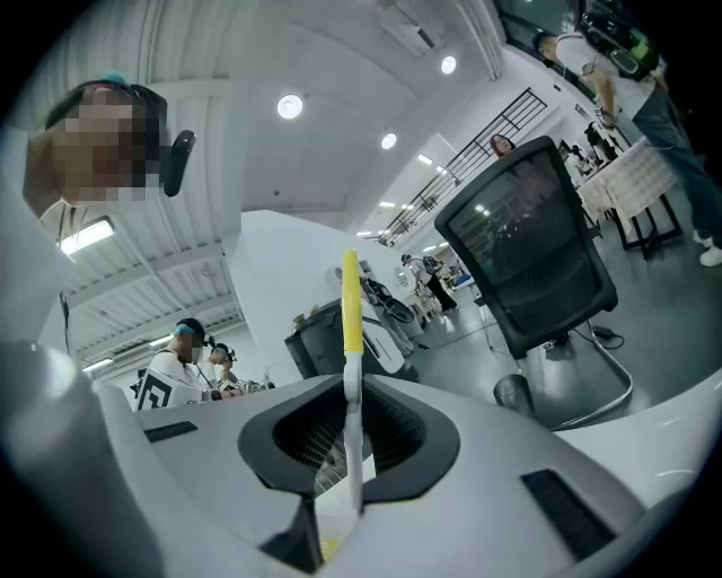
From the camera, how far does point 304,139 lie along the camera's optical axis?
9.697 feet

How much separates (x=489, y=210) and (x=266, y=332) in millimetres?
1810

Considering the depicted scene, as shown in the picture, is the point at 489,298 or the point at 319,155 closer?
the point at 489,298

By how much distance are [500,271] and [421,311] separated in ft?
9.919

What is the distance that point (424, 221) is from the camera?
16.252 feet

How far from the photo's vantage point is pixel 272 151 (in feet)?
9.431

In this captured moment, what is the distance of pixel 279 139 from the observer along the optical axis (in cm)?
269.8

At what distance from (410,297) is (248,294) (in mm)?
2907

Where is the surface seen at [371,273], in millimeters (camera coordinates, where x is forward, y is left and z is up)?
(3393, -249, 315)

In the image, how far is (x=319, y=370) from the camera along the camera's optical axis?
1.407m

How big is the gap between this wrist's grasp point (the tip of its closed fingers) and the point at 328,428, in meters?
0.038

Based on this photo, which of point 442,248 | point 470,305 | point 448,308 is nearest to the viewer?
point 470,305

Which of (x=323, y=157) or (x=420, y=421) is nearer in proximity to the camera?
(x=420, y=421)

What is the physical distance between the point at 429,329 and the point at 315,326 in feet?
7.520

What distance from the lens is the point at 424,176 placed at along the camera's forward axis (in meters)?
4.616

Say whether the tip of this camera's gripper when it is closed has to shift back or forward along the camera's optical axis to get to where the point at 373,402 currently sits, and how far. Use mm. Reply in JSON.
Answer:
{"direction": "back", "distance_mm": 20}

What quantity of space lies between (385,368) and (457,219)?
4.020ft

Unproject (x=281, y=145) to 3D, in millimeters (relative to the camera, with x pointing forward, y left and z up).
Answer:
(2836, 1677, 3118)

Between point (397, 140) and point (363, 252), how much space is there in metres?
3.601

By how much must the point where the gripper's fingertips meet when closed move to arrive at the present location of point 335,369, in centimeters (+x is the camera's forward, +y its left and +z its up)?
(113.2, 17.5, -56.6)

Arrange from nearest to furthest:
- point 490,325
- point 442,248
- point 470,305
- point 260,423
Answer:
point 260,423 → point 490,325 → point 470,305 → point 442,248

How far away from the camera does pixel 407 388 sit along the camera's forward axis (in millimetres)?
80

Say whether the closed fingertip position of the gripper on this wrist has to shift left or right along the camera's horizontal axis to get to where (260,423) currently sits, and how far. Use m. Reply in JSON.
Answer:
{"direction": "left", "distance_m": 0.030}

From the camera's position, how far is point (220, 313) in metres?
3.351

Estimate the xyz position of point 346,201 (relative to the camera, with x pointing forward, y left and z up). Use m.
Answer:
(5.432, 0.422, 3.004)

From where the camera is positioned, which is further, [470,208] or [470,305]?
[470,305]

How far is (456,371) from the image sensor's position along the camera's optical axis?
4.092ft
